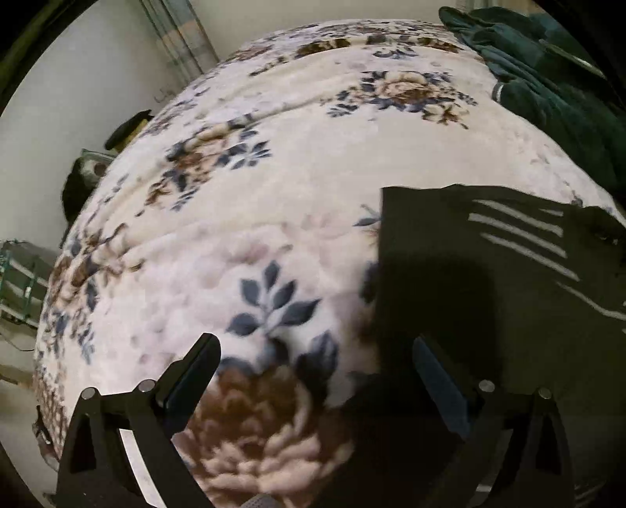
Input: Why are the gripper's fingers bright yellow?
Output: They aren't; they're black.
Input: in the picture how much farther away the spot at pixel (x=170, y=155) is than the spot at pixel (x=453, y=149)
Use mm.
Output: Around 96 millimetres deeper.
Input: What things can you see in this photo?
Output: A floral blanket on a bed, a dark garment with pale stripes, a dark green cloth, a patterned curtain and two black gripper fingers.
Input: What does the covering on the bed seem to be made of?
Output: It seems to be made of a soft, plush fabric.
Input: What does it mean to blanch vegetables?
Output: Boil them briefly, then cool them quickly.
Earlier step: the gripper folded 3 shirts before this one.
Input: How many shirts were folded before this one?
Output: The gripper folded 3 shirts before this one.
